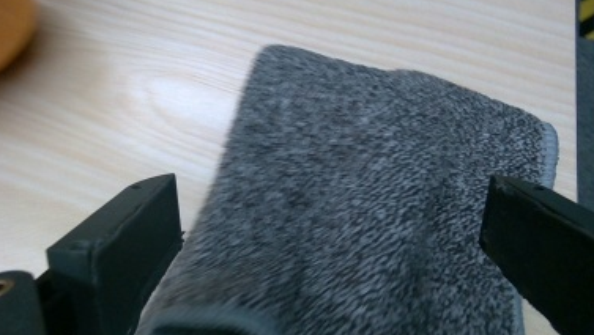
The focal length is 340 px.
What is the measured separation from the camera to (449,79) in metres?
0.18

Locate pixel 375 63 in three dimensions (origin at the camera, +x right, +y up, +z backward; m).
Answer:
(0.043, 0.056, -0.184)

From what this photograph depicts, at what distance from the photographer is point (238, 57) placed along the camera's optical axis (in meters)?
0.18

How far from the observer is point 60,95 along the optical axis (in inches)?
6.73

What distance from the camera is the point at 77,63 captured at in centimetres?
17.9

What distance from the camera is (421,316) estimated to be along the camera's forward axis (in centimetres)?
11.0

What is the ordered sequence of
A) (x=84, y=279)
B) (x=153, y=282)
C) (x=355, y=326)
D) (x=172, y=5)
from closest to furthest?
(x=84, y=279)
(x=153, y=282)
(x=355, y=326)
(x=172, y=5)

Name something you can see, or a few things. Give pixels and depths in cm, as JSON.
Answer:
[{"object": "cloth", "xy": [375, 213], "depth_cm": 11.5}]

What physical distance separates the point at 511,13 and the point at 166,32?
0.20m

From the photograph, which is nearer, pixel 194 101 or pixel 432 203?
pixel 432 203

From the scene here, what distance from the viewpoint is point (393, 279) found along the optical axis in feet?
0.35

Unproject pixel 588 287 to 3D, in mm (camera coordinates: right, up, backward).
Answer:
(53, -22, -61)

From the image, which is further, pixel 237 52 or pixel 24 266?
pixel 237 52

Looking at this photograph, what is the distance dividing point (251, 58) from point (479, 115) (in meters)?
0.12

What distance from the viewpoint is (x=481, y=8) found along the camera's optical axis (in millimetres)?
203

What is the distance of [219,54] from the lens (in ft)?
0.60

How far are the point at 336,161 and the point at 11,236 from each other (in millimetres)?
139

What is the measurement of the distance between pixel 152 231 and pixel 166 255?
1.1 cm
